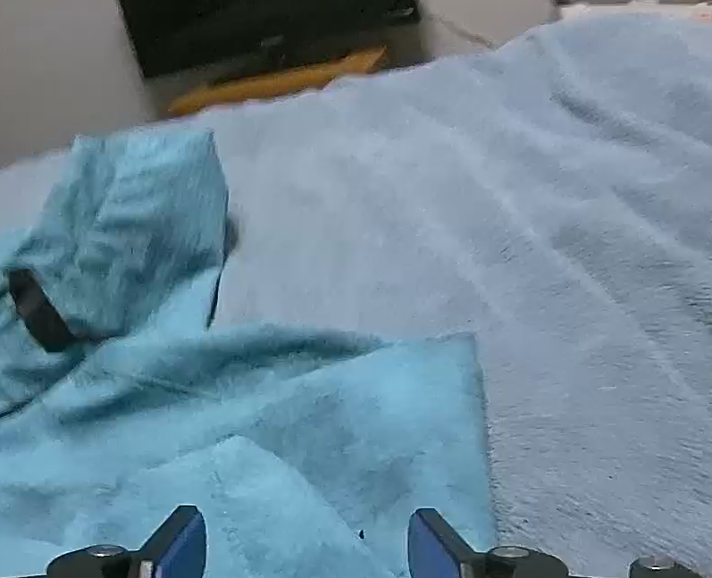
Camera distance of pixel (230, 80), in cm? approx. 168.3 centimeters
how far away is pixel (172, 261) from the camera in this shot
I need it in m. approx. 0.434 meters
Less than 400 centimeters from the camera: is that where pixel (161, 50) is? yes
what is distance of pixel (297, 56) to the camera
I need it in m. approx. 1.650 meters
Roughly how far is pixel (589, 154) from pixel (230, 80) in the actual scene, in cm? approx. 137.1 centimeters
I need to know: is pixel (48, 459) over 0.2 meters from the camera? yes
